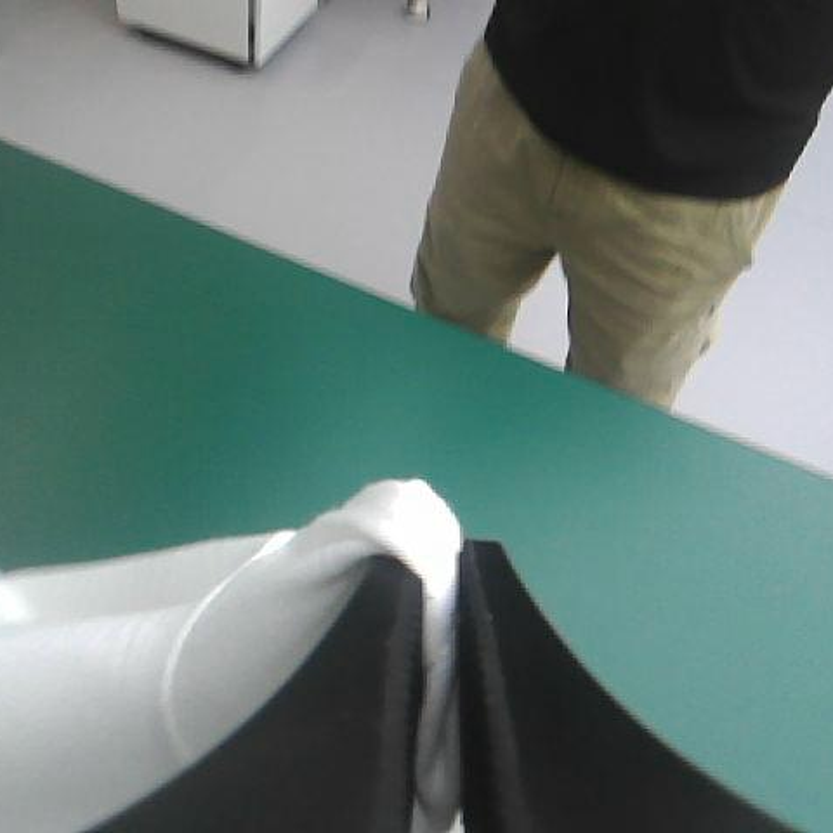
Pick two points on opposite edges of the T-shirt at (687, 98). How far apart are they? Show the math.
Physical size ≈ 26.2 cm
Opposite edges: (516, 98), (825, 98)
Apparent size = 825 - 516 = 309 px
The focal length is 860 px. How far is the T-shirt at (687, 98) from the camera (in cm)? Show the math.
Depth = focal length · physical size / apparent size = 860 · 26.2 / 309 = 72.9 cm
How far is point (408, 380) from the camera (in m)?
0.687
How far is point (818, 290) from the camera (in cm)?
201.3
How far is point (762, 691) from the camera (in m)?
0.559
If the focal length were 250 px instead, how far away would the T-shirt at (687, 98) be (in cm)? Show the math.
Depth = focal length · physical size / apparent size = 250 · 26.2 / 309 = 21.2 cm
